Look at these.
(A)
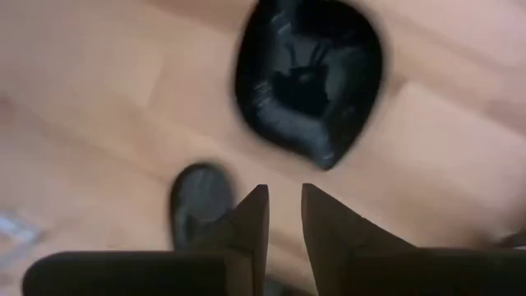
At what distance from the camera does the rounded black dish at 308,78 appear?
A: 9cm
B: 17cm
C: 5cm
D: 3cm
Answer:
B
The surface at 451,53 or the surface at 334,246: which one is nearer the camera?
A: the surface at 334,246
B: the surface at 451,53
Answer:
A
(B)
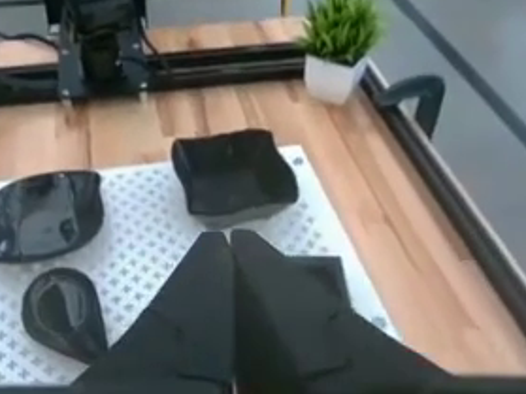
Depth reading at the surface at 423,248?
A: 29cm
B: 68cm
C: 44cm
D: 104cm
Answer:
B
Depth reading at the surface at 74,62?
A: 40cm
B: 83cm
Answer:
B
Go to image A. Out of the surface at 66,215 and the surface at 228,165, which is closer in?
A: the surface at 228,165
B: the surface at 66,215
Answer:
A
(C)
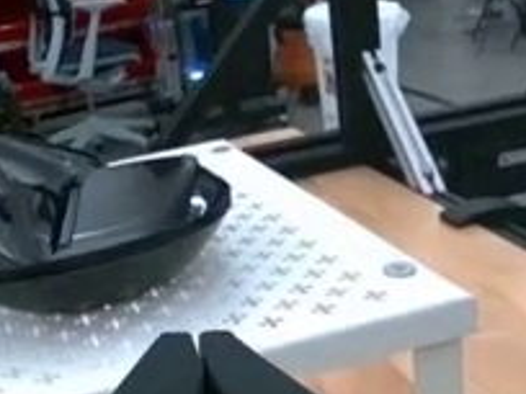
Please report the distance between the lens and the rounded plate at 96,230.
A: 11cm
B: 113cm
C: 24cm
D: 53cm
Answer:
C
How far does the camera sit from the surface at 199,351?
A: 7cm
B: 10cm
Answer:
B
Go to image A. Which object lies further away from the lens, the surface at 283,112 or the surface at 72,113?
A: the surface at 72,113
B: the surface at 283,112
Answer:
A
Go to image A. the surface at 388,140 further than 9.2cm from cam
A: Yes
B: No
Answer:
A
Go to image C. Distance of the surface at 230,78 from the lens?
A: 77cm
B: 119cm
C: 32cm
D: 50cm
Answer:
A
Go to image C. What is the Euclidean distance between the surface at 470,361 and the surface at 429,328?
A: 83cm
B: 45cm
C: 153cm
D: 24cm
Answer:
D
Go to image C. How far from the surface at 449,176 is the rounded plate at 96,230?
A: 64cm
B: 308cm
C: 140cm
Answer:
A
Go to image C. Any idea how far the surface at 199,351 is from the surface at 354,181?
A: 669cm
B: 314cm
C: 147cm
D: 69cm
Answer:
D
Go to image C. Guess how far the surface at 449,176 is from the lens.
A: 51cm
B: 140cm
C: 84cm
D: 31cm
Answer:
C
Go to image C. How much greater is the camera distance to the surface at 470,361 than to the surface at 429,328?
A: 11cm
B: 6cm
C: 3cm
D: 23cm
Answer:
D
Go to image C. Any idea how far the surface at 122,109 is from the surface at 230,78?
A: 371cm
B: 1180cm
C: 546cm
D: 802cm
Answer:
A
